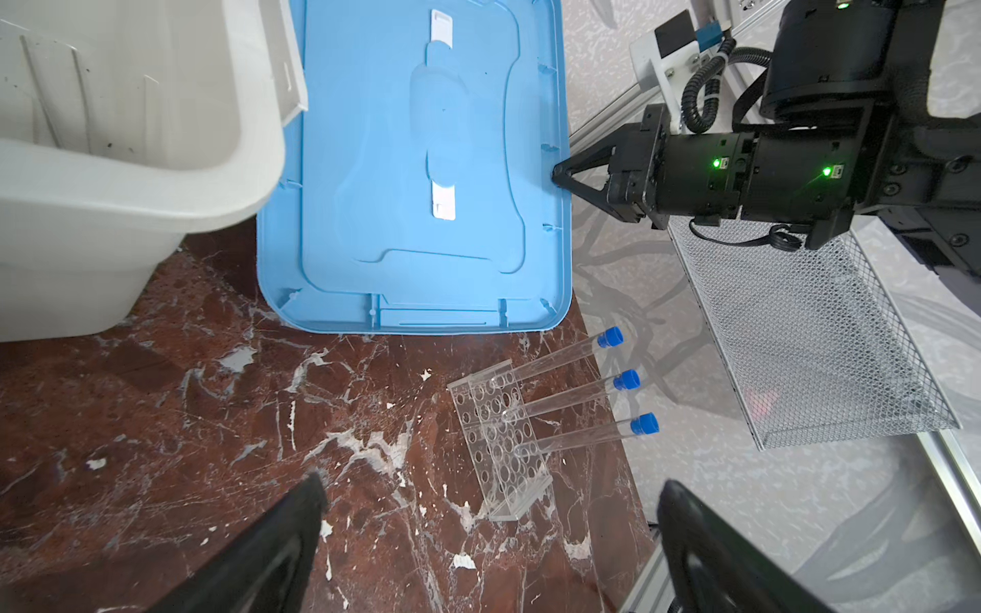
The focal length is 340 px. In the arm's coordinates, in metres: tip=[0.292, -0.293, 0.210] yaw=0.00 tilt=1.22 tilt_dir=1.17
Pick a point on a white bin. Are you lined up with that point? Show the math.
White bin: at (159, 202)
Spot straight below the gripper: (244, 529)
Error right in the picture: about -0.090 m
Error up in the picture: about 0.058 m
Picture right, in the arm's axes = (cos(yaw), sin(yaw)) = (cos(0.00), sin(0.00)) = (1.000, 0.000)
Picture up, in the arm's axes = (-sin(yaw), cos(yaw)) = (0.000, 1.000)
Move = error right * picture right + error up * picture up = -0.090 * (1.000, 0.000) + 0.058 * (0.000, 1.000) = (-0.090, 0.058) m
New position = tip + move = (0.292, -0.293) + (-0.090, 0.058) = (0.202, -0.235) m
Length of the move = sqrt((-0.090)^2 + 0.058^2) = 0.107 m
Lined up (within 0.02 m)? 0.107 >= 0.02, so no
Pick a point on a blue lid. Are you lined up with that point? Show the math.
Blue lid: at (414, 185)
Spot straight below the gripper: (244, 529)
Error right in the picture: about 0.015 m
Error up in the picture: about 0.214 m
Picture right, in the arm's axes = (cos(yaw), sin(yaw)) = (cos(0.00), sin(0.00)) = (1.000, 0.000)
Picture up, in the arm's axes = (-sin(yaw), cos(yaw)) = (0.000, 1.000)
Move = error right * picture right + error up * picture up = 0.015 * (1.000, 0.000) + 0.214 * (0.000, 1.000) = (0.015, 0.214) m
New position = tip + move = (0.292, -0.293) + (0.015, 0.214) = (0.307, -0.079) m
Length of the move = sqrt(0.015^2 + 0.214^2) = 0.215 m
Lined up (within 0.02 m)? 0.215 >= 0.02, so no
